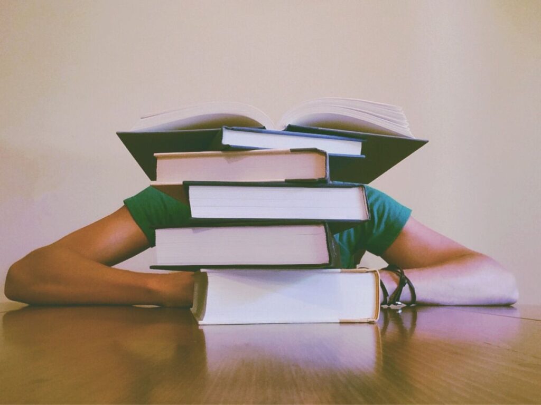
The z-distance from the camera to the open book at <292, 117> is 60.0 centimeters.
